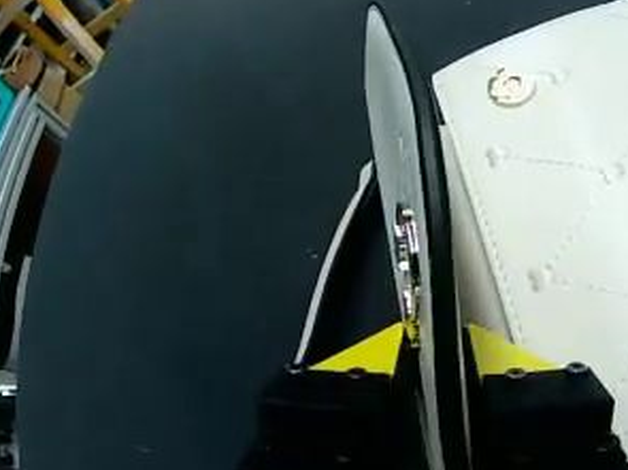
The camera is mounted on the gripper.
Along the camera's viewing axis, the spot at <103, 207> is 34.0 centimeters out.
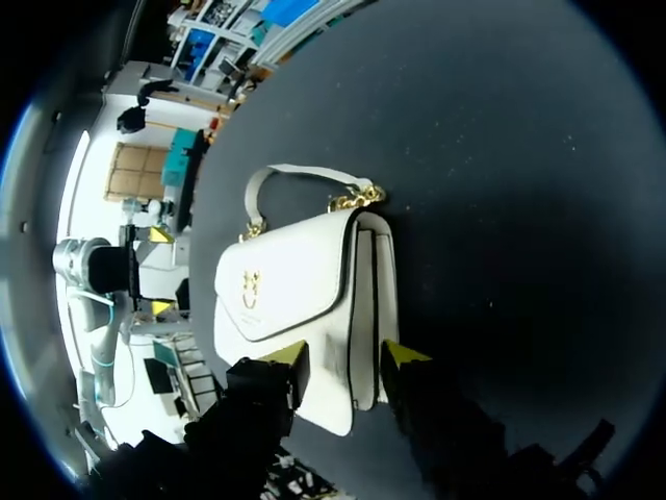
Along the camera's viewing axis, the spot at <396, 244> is 14.2 centimeters out.
